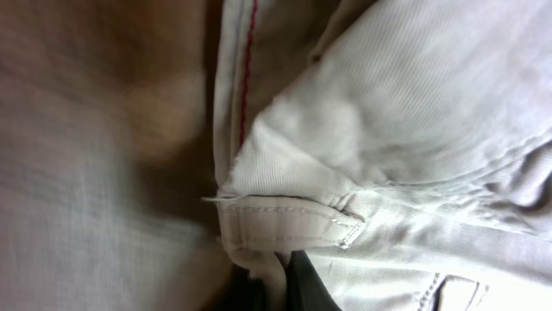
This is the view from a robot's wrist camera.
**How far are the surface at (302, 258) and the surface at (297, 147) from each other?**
~33 mm

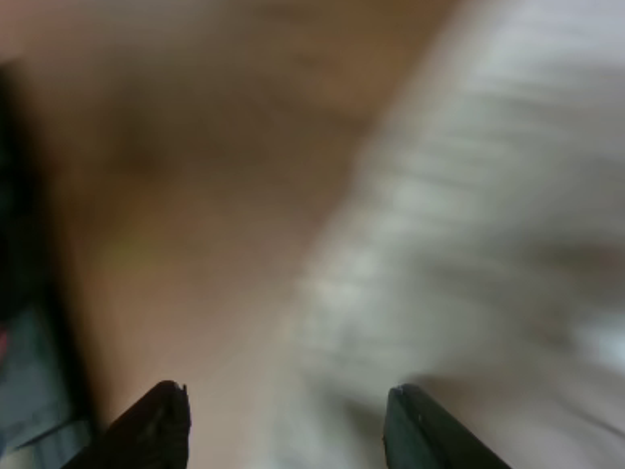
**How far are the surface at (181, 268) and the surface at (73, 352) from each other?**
~89 mm

